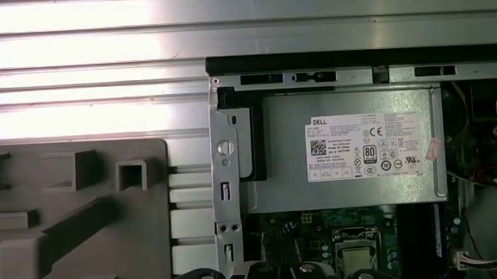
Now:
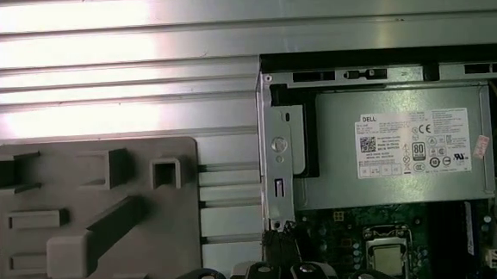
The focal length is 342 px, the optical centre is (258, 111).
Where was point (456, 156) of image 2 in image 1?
[407, 159]
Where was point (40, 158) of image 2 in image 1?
[10, 159]
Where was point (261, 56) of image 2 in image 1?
[207, 59]
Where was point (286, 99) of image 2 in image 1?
[233, 102]
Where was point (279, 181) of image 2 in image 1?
[225, 184]
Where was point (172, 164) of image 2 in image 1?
[139, 166]
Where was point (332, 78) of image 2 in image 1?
[280, 81]
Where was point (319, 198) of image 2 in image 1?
[269, 201]
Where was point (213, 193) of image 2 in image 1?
[183, 194]
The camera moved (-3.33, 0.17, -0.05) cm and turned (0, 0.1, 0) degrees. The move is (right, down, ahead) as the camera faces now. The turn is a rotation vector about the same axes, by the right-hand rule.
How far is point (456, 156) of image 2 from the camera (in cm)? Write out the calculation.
In image 1: (407, 159)
Lens distortion: small
Without the rotation = (407, 159) rotated by (0, -0.1, 0) degrees = (406, 159)
Disparity in x = 406 - 456 = -50 px
Pixels from centre = 406 - 258 = 148 px
Depth = (focal length * move right - pixels from centre * move ahead) / disparity = (342 * (-3.33) - 148 * (-0.05)) / (-50) = (-1138.86 - (-7.4)) / (-50) = -1131.46 / (-50) = 22.6 cm
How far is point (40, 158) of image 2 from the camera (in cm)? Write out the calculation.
In image 1: (10, 159)
Lens distortion: small
Without the rotation = (10, 159) rotated by (0, -0.1, 0) degrees = (9, 159)
Disparity in x = 9 - 40 = -31 px
Pixels from centre = 9 - 258 = -249 px
Depth = (focal length * move right - pixels from centre * move ahead) / disparity = (342 * (-3.33) - (-249) * (-0.05)) / (-31) = (-1138.86 - 12.45) / (-31) = -1151.31 / (-31) = 37.1 cm
